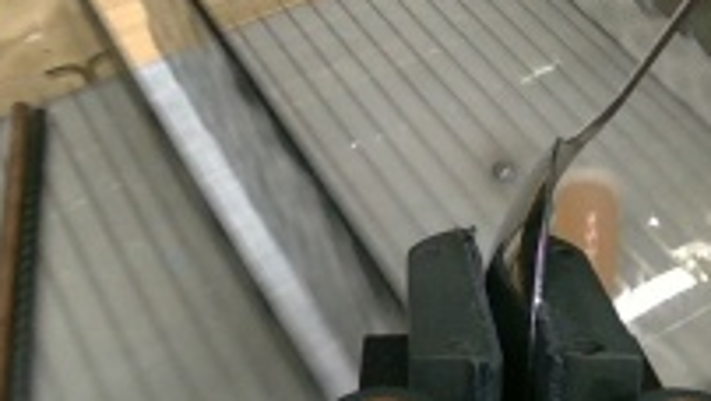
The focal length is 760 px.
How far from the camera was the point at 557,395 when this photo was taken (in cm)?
7.5

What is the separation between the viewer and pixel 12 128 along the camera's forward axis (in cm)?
26.9

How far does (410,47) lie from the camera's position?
0.289 metres

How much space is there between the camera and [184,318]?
0.731 feet

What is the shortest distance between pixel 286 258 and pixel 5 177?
98mm

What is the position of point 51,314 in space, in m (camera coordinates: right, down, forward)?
(-0.087, 0.033, 0.226)

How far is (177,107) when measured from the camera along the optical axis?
0.272 metres

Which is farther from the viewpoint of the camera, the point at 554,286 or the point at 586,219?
the point at 586,219

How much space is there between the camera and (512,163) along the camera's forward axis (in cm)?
25.3

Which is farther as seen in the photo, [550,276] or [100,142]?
[100,142]

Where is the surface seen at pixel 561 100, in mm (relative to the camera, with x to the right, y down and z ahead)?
(74, -36, 270)

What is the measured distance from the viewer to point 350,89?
27.8cm

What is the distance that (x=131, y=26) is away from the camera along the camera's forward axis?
29.4 centimetres

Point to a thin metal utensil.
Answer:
[681, 19]

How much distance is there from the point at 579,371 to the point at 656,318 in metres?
0.157

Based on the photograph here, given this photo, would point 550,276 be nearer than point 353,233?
Yes

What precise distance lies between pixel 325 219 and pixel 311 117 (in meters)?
0.116

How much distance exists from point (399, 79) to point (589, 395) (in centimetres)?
21.6
